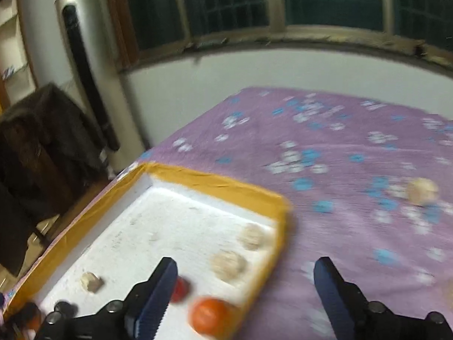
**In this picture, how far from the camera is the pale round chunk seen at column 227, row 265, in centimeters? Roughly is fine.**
Roughly 20 cm from the viewpoint.

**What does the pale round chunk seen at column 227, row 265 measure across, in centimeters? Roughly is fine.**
Just about 3 cm.

